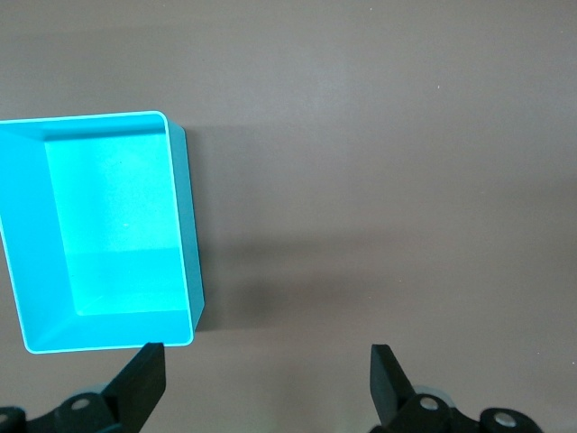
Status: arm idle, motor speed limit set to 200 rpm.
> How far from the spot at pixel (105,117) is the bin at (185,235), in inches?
approximately 7.1 inches
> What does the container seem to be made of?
Smooth plastic
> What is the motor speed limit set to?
The motor speed limit is set to 200 rpm.
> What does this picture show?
An empty bright blue bin sits on a plain grey surface, with two black gripper fingers at the bottom edge of the view.
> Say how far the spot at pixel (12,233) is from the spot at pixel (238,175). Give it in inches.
approximately 12.5 inches
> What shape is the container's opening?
It is a rectangle with slightly rounded corners.
